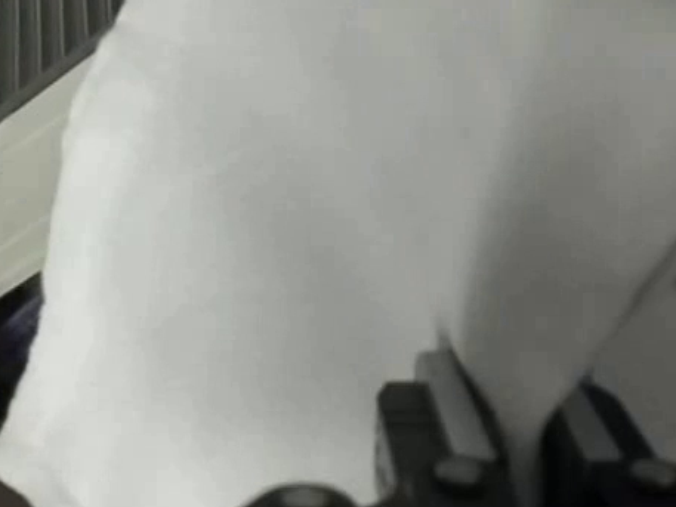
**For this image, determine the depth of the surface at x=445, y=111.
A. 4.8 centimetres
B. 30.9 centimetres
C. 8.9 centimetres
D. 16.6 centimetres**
D

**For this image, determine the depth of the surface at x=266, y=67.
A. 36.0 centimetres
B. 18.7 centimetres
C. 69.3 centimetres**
B

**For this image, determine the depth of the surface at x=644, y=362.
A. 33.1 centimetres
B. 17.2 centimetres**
B

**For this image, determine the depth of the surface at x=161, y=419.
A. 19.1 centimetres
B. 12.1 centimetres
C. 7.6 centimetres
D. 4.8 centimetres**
A

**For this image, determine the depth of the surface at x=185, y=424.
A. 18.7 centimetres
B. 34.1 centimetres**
A

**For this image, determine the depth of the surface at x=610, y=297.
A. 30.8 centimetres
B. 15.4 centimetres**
B

